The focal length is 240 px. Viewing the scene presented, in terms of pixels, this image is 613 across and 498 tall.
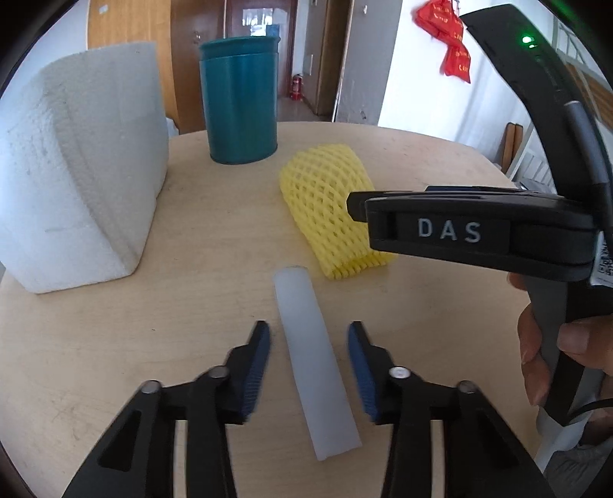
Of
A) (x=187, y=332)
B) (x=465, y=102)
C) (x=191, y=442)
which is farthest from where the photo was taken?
(x=465, y=102)

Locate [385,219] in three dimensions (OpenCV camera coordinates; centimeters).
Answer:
(2.8, -1.7, 8.0)

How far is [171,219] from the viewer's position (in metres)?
0.180

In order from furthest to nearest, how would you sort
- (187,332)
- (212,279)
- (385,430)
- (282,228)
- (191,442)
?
(282,228), (212,279), (187,332), (385,430), (191,442)

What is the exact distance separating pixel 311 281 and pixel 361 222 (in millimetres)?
50

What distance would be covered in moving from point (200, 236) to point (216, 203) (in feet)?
0.134

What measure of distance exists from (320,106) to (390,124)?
151.9cm

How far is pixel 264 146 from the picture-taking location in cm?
23.9

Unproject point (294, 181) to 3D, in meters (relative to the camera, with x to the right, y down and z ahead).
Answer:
(-0.011, -0.066, 0.175)

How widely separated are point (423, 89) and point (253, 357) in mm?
1742

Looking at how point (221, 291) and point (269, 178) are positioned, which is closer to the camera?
point (221, 291)

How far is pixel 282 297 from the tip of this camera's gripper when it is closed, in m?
0.024

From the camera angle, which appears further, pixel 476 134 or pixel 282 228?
pixel 476 134

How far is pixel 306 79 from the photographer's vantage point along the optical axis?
2575 mm

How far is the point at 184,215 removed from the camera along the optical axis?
184mm

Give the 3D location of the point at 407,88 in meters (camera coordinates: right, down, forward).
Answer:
(0.632, -1.132, 1.077)

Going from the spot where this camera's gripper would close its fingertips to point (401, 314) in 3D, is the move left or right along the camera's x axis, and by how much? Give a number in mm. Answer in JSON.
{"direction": "right", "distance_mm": 60}

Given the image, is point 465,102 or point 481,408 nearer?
point 481,408

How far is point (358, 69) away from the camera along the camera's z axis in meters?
1.303

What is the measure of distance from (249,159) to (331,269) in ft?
0.563

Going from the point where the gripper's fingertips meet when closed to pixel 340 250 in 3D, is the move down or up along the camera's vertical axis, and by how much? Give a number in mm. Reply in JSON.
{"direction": "up", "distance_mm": 45}

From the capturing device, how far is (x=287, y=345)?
0.412 feet

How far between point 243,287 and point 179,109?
1565 millimetres

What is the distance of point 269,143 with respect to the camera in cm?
24.3

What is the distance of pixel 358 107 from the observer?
4.887ft

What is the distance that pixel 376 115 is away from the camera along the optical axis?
1286mm

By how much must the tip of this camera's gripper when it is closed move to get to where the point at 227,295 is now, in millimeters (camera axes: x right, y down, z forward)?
(-51, -17, 11)
